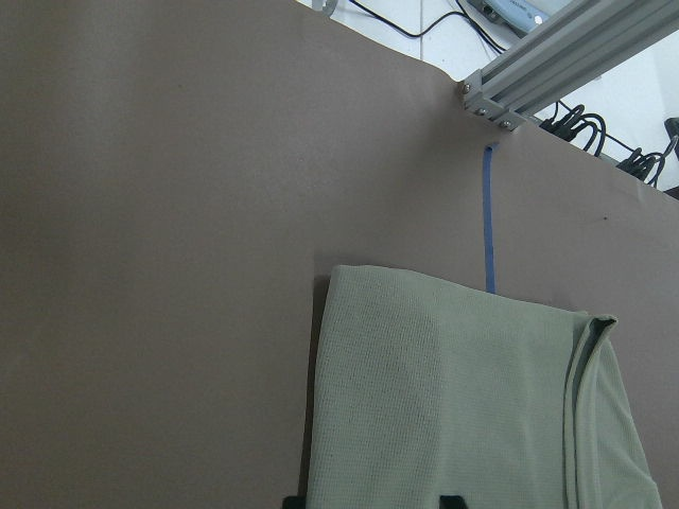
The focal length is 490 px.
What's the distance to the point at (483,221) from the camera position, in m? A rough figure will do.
around 0.44 meters
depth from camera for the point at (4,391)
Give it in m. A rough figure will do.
around 0.23 meters
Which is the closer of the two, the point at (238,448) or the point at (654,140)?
the point at (238,448)
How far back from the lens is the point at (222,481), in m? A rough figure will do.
around 0.27 meters
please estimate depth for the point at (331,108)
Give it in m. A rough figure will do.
around 0.38 meters
